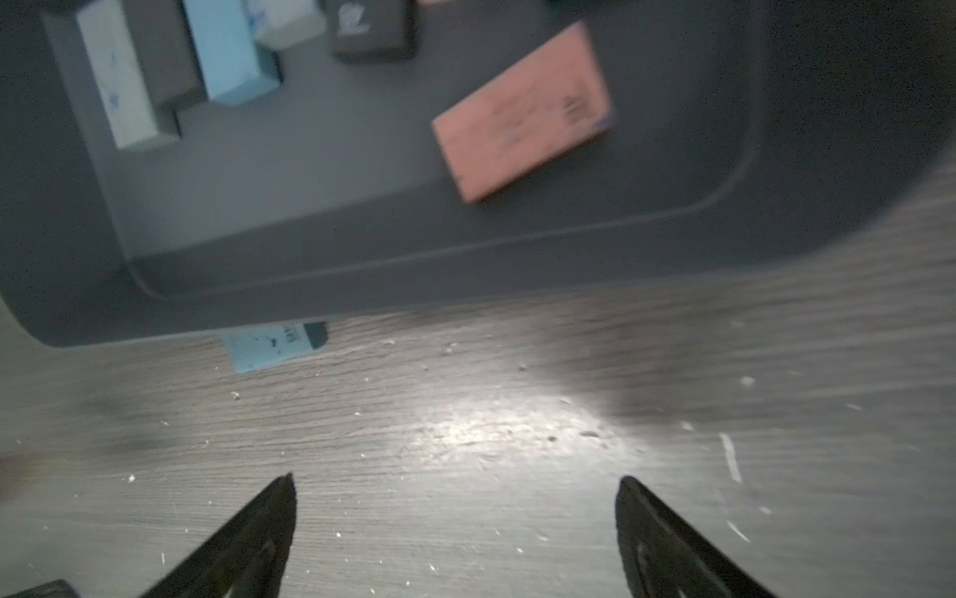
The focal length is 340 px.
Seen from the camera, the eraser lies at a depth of 13.8 cm.
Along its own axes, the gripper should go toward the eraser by 7.9 cm to the left and 1.1 cm up.
